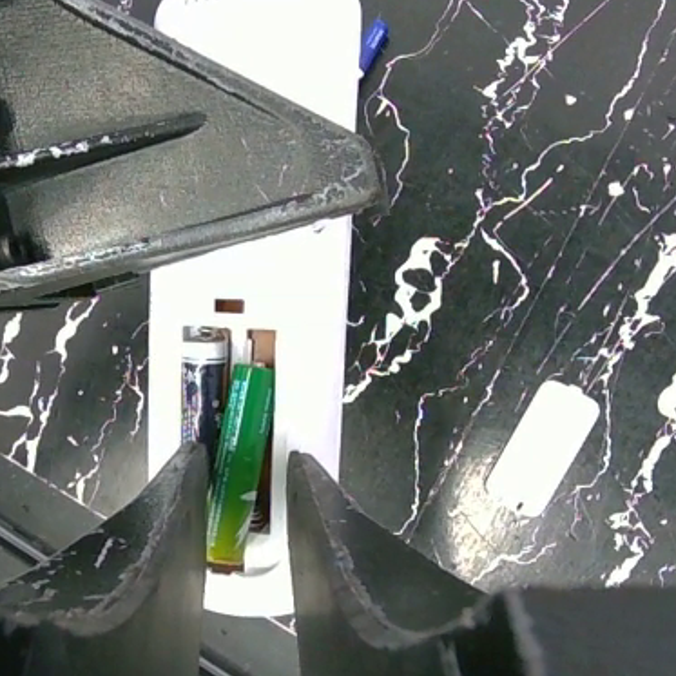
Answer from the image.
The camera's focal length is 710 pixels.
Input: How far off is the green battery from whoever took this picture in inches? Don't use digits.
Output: Six inches.
